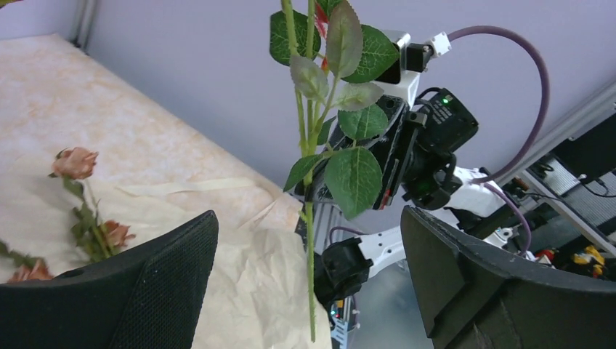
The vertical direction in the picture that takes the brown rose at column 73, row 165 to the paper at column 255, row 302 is down.
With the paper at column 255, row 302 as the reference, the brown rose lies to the left in the picture.
